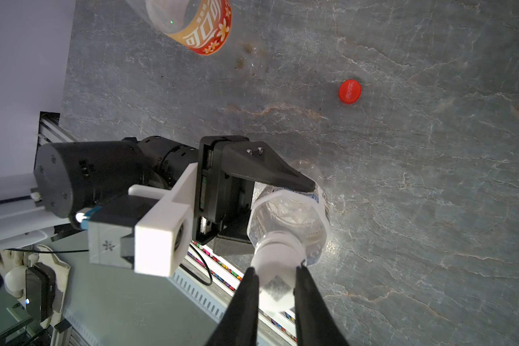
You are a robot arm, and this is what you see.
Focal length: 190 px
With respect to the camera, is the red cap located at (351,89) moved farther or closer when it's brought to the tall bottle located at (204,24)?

closer

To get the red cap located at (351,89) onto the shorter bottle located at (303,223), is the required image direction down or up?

down

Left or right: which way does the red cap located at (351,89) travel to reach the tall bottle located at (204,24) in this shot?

left

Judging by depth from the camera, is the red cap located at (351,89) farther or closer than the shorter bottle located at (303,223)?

farther

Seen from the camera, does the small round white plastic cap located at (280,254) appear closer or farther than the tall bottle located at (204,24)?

closer

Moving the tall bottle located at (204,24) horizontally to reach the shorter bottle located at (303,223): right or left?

right

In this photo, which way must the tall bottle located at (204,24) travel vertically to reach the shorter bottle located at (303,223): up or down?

down

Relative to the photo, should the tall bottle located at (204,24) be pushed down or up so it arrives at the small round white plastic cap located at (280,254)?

down

